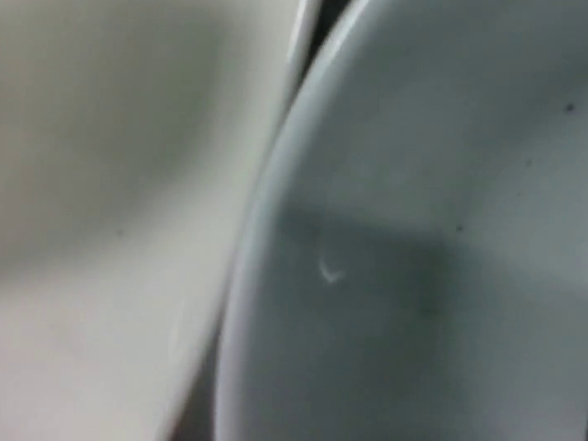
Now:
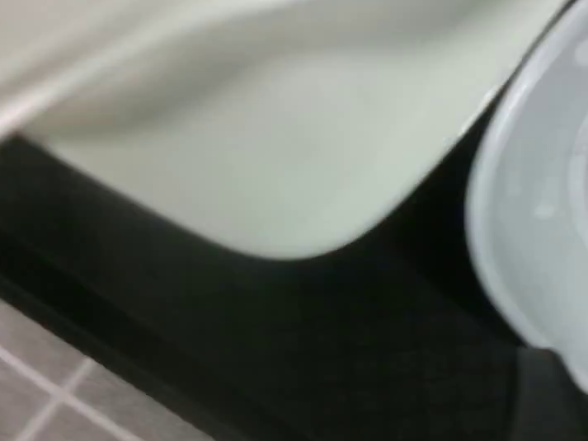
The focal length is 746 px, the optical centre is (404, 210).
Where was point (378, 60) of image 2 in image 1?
[84, 271]
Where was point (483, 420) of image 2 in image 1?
out of view
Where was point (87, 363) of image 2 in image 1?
out of view
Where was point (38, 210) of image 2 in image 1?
out of view
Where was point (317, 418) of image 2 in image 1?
out of view
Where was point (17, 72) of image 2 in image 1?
out of view
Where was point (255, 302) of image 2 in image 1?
out of view
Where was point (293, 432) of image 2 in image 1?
out of view
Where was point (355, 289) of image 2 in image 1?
out of view
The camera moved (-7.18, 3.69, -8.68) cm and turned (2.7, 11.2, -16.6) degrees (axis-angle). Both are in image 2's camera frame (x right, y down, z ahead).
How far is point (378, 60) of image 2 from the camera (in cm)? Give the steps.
Match in image 1: (84, 271)
Lens distortion: small
Corrected for the turn = (84, 271) rotated by (-2.7, -11.2, 16.6) degrees = (-116, 187)
Shift in x = -116 - 378 = -494 px
Pixels from centre = -116 - 404 = -520 px
Depth = (focal length × move right - pixels from centre × move ahead) / shift = (746 × (-7.18) - (-520) × (-8.68)) / (-494) = (-5356.28 - 4513.6) / (-494) = -9869.88 / (-494) = 20.0 cm
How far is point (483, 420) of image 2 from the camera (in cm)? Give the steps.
Match in image 1: out of view, so can't triangulate
Depth by eye ≈ 23.2 cm
